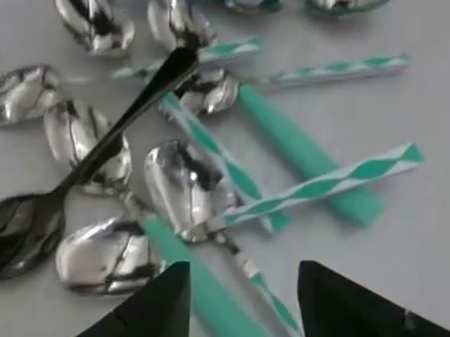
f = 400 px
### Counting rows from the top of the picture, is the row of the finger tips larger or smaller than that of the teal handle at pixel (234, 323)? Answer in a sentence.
The row number is smaller for the finger tips.

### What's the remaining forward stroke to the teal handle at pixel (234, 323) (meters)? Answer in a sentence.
The axial distance from the jaws to the teal handle at pixel (234, 323) is 0.054 m.

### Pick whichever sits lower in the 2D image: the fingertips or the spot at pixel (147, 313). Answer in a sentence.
In the 2D image, the spot at pixel (147, 313) appears lower than the fingertips.

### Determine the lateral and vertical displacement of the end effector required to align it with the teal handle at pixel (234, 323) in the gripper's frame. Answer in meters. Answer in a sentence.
It's 0.002 m to the right and 0.056 m down in the gripper's frame.

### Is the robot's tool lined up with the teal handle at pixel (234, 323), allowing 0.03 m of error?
No.

